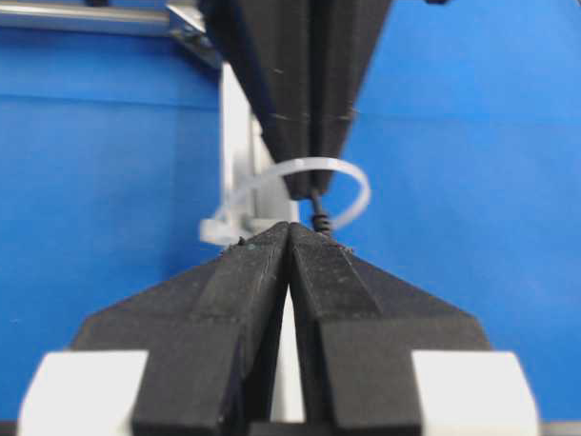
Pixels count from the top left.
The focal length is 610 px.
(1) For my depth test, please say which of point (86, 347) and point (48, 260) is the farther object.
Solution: point (48, 260)
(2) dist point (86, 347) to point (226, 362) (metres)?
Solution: 0.017
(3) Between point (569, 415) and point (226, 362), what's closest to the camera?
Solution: point (226, 362)
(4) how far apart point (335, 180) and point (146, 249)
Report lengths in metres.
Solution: 0.098
